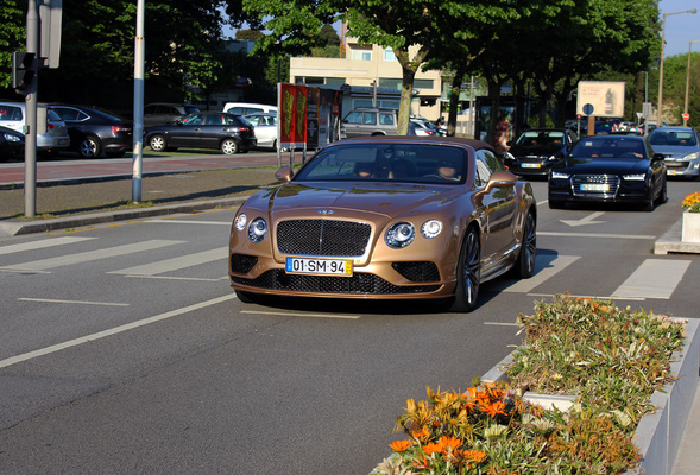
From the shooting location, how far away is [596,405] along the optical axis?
4162 millimetres

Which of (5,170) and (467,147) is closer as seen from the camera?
(467,147)

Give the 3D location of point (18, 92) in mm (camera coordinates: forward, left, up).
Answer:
(15036, 4972, 2183)

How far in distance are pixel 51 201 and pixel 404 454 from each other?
15.7 meters

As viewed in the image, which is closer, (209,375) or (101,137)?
(209,375)

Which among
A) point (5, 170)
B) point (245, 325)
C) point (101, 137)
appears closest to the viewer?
point (245, 325)

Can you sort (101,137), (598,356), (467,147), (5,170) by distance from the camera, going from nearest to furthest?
(598,356) → (467,147) → (5,170) → (101,137)

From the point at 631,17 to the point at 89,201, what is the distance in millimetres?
48377

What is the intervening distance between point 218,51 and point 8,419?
49.1 metres

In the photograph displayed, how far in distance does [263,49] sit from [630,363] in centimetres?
3221

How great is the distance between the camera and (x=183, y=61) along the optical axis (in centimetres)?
4918

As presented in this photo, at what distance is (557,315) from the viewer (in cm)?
550

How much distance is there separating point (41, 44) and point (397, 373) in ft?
35.6

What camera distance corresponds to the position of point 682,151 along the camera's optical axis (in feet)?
101

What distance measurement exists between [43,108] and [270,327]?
30.4 feet

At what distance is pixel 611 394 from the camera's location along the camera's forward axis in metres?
4.25

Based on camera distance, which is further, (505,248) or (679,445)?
(505,248)

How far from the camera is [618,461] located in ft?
10.9

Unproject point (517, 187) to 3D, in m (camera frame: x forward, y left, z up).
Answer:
(10.85, -1.81, 0.55)

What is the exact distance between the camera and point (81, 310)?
854 cm

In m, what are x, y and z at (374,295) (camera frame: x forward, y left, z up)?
(7.97, -0.20, -0.46)

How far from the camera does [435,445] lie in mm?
3164

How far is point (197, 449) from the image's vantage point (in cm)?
478
